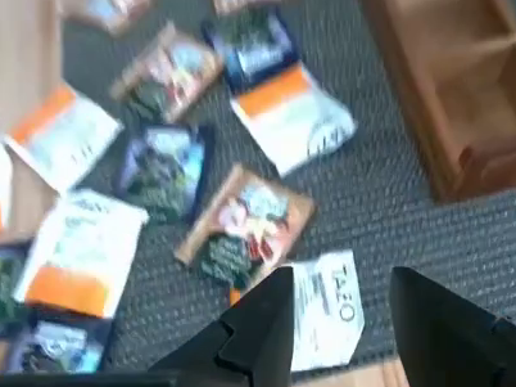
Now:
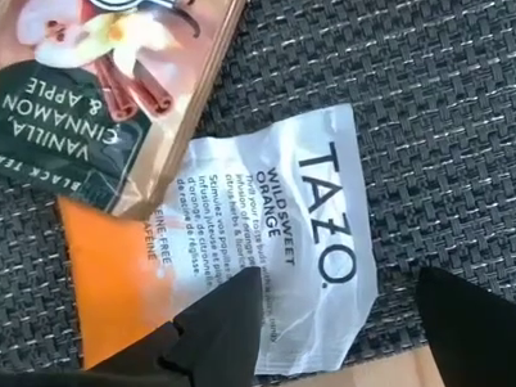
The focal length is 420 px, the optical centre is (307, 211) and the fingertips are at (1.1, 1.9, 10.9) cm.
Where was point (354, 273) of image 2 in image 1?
[354, 317]
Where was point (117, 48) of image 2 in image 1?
[256, 230]
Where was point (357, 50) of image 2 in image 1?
[357, 233]
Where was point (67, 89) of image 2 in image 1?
[235, 243]
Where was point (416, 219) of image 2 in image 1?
[381, 303]
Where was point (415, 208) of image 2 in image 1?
[380, 298]
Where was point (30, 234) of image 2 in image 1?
[216, 300]
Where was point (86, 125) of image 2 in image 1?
[240, 259]
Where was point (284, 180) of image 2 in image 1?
[323, 277]
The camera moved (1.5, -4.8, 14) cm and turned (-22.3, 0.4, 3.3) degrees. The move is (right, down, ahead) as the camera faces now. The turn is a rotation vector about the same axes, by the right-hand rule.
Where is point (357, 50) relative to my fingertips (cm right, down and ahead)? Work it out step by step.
In image 1: (357, 233)
Lens distortion: small, but the point shifts too little to triangulate reliably
Depth ≈ 10.1 cm
Right of the camera = (x − centre x) × depth / focal length = (357 − 307) × 10.1 / 420 = 1.2 cm
Down from the camera = (y − centre y) × depth / focal length = (50 − 211) × 10.1 / 420 = -3.9 cm
Offset = (right, down, depth) − fingertips = (1.2, -3.9, 10.1) − (1.1, 1.9, 10.9) = (0.1, -5.8, -0.8) cm
If I closed now, would that point be between the fingertips? no
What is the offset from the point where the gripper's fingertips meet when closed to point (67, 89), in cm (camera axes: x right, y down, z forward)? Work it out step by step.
In image 1: (235, 243)
Lens distortion: small
Without the rotation = (235, 243) rotated by (22.3, -0.4, -3.3) degrees = (226, 80)
Shift in x = 226 − 67 = 159 px
Pixels from centre = 226 − 307 = -81 px
Depth = (focal length × move right − pixels from centre × move ahead) / shift = (420 × 1.5 − (-81) × 14) / 159 = (630 − (-1134)) / 159 = 1764 / 159 = 11.1 cm
Right of the camera = (x − centre x) × depth / focal length = (67 − 307) × 11.1 / 420 = -6.3 cm
Down from the camera = (y − centre y) × depth / focal length = (89 − 211) × 11.1 / 420 = -3.2 cm
Offset = (right, down, depth) − fingertips = (-6.3, -3.2, 11.1) − (1.1, 1.9, 10.9) = (-7.4, -5.1, 0.2) cm
If I closed now, would that point be between the fingertips? no
